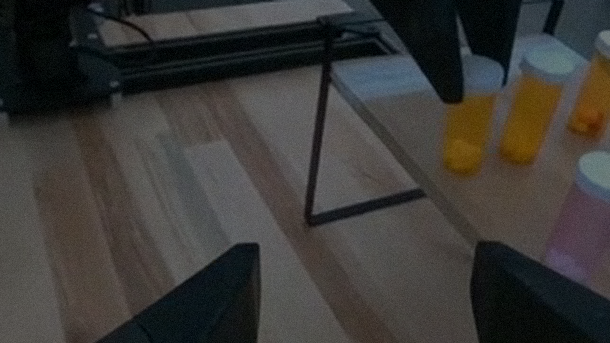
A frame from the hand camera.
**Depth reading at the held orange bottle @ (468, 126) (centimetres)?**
It's roughly 32.0 centimetres from the lens.

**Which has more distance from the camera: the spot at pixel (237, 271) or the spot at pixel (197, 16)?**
That's the spot at pixel (197, 16).

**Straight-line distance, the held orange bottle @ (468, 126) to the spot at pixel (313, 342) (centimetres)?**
They're about 18.9 centimetres apart.

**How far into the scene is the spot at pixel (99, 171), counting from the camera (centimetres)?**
Roughly 54.1 centimetres.

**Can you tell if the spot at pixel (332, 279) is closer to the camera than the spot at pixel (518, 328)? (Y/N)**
N

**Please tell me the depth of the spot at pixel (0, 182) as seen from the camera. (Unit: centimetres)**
52.0 centimetres, roughly.

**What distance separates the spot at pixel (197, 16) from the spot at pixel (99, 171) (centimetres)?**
It's about 32.2 centimetres.

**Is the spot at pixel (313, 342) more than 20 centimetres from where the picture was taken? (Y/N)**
Y

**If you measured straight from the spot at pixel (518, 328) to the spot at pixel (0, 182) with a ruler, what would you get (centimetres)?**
Best guess: 52.0 centimetres.

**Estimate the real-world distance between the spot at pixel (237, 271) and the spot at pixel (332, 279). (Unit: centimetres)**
38.3 centimetres

